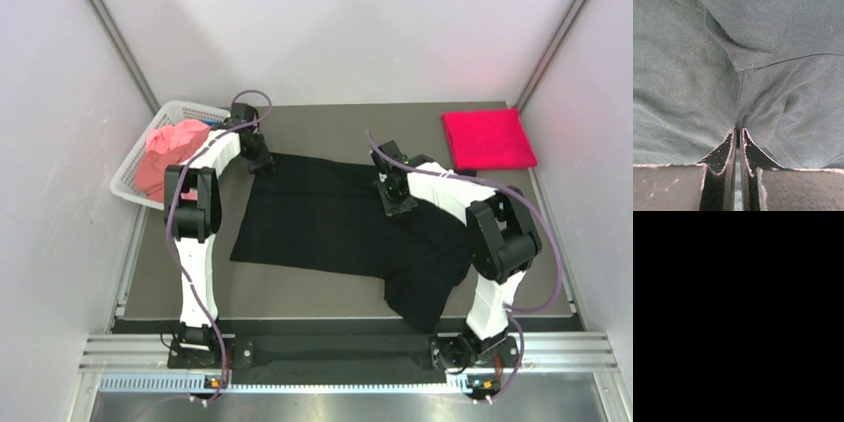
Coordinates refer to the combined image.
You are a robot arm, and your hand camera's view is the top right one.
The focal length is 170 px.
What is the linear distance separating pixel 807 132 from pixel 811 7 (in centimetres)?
11.6

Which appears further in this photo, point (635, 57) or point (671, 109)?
point (671, 109)

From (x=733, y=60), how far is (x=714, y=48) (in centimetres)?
1.8

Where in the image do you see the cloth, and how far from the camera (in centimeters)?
(669, 88), 15.5 centimeters

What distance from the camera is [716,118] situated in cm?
17.7

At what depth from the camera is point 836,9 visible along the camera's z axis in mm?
122

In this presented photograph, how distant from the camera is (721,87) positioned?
15.8 cm

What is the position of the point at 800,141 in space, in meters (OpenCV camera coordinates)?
(0.069, 0.039, 0.187)

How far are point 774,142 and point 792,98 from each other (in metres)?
0.06

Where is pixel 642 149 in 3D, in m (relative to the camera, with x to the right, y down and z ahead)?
(-0.105, 0.048, 0.189)

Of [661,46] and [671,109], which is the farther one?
[671,109]

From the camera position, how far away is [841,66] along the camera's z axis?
5.62 inches

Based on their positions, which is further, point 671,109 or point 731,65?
point 671,109

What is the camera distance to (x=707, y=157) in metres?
0.08

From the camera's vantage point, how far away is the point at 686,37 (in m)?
0.13

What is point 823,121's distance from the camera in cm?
17.2

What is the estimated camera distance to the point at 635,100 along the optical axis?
0.519 feet

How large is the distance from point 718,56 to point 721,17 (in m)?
0.03
